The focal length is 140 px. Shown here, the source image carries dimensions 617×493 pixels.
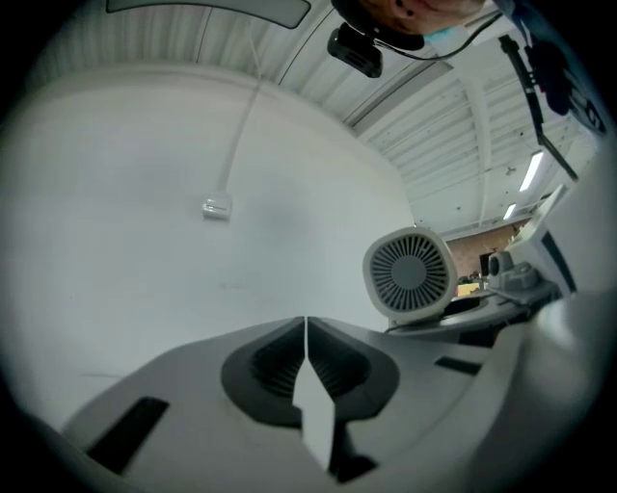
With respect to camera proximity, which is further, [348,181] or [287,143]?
[348,181]

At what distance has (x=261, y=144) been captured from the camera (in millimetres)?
571

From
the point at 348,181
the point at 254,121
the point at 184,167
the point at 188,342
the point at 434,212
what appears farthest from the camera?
the point at 434,212

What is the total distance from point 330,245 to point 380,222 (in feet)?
1.712

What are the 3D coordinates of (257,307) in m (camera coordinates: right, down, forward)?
(-0.164, 0.199, 0.436)

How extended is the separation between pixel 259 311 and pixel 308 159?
0.749m

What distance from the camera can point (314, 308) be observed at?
0.539 meters

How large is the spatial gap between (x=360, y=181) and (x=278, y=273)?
84.6cm

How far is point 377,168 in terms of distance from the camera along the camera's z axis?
119.3 cm

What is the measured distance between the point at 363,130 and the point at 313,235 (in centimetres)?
123.4

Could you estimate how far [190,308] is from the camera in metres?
0.332

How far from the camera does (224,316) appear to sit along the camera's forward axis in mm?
377

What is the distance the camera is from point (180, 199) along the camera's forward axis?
1.210 feet

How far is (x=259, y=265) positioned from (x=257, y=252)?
43 millimetres

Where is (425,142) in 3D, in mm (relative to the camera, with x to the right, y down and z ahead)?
(1359, -1206, 1201)

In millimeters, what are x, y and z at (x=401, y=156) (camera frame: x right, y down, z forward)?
(1156, -1124, 1460)

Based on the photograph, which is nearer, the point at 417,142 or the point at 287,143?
the point at 287,143

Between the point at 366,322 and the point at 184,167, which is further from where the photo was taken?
the point at 366,322

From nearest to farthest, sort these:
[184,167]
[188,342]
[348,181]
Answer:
[188,342] < [184,167] < [348,181]

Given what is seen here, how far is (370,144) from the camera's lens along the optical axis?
1.296 metres

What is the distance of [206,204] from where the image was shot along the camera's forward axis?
385 mm

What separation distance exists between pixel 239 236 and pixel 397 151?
76.43 inches

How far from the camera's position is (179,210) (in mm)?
363
